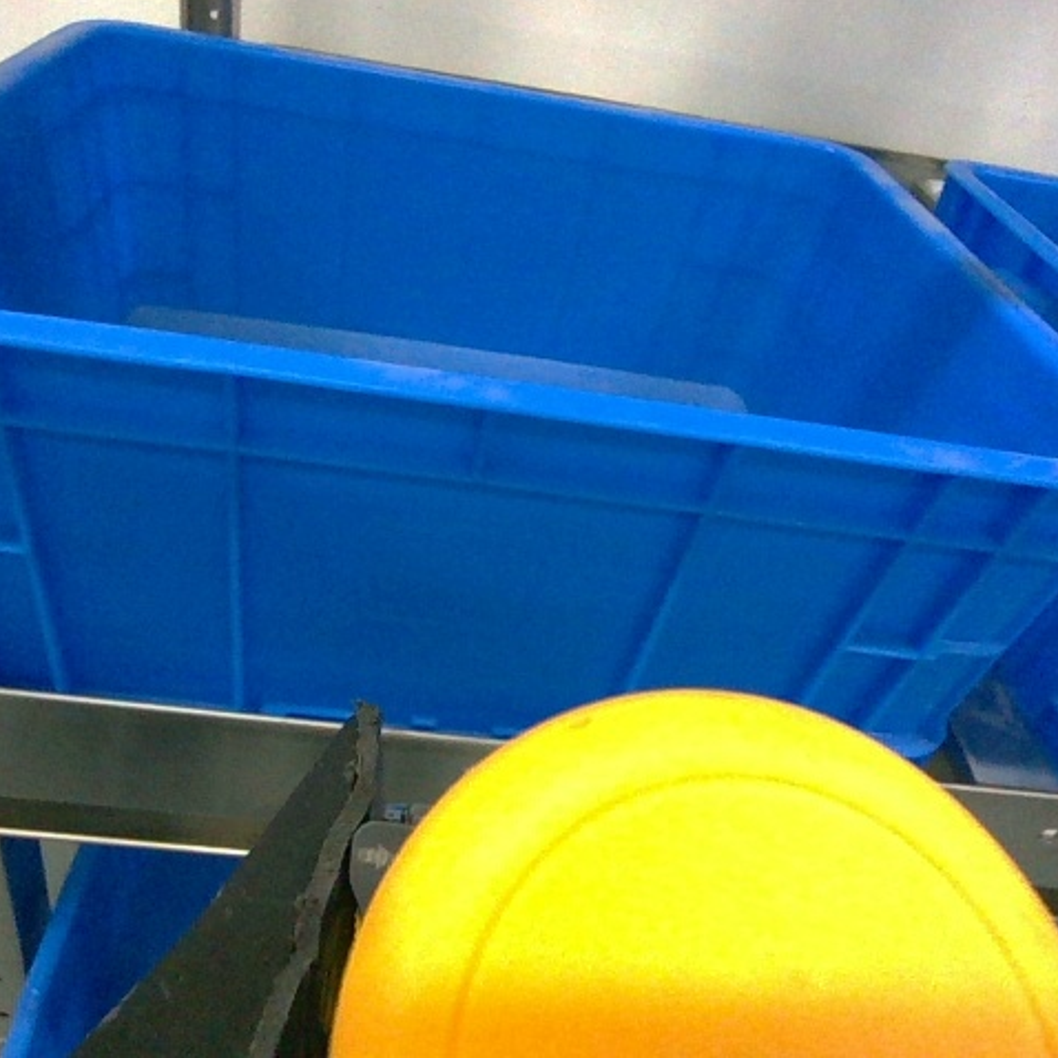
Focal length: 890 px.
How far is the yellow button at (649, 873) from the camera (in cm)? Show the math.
Physical size ≈ 5.1 cm
Endpoints: (386, 873), (1021, 873)
Size in the image = 1021 − 386 = 635 px
Depth = focal length × physical size ÷ size in the image = 890 × 5.1 ÷ 635 = 7.1 cm
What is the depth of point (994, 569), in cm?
27.7
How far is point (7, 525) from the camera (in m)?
0.27
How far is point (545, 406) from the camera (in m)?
0.23
